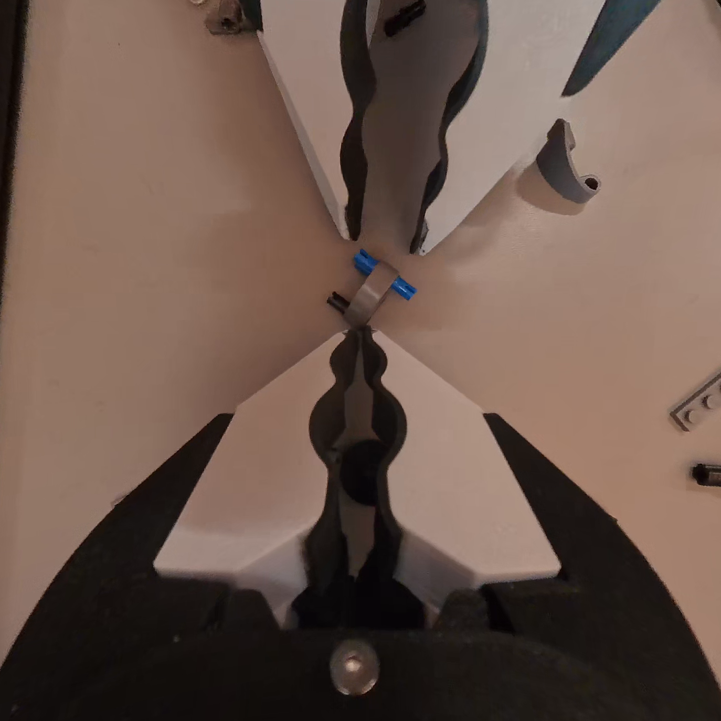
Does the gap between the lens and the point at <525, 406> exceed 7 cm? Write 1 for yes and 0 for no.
1
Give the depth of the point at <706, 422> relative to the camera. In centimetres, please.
15 cm
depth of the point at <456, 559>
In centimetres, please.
6 cm
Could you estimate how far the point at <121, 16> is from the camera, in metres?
0.17 m
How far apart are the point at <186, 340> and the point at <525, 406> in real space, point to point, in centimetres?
13 cm
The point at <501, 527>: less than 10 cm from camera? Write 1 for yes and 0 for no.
1
